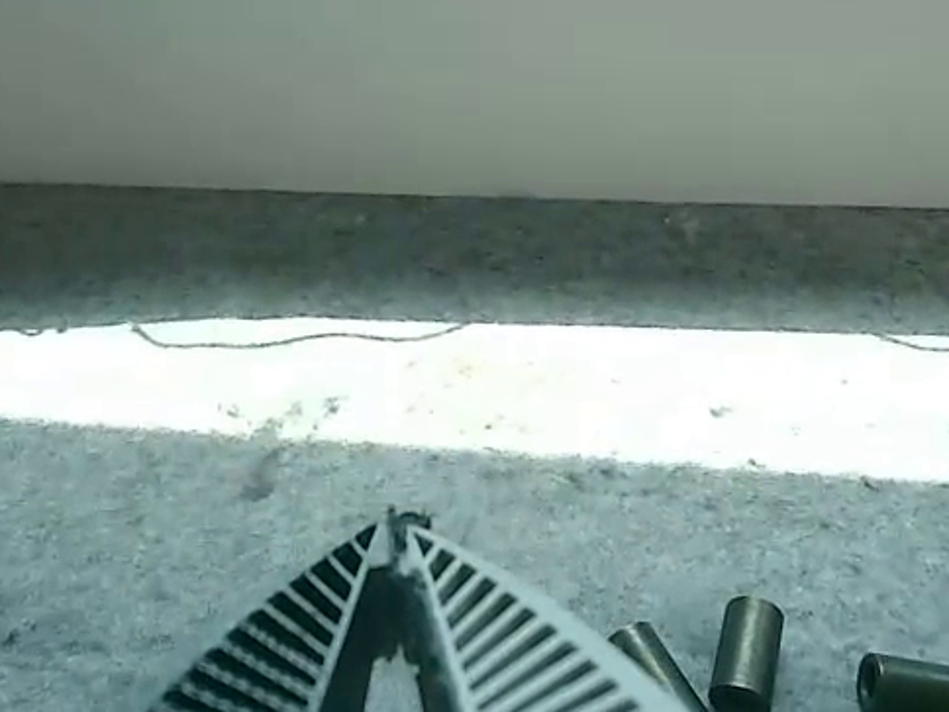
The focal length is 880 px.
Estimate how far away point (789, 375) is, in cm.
38.4
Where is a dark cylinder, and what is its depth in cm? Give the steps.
Location: (748, 658)
Edge pixels: (718, 653), (778, 664)
Size in pixels = sqrt((778 - 718)**2 + (664 - 653)**2) = 61 px
True size ~ 1.7 cm
Distance from the camera = focal length * true size / size in pixels = 880 * 1.7 / 61 = 24.5 cm
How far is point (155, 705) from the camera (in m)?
0.092
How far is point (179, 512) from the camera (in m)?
0.321
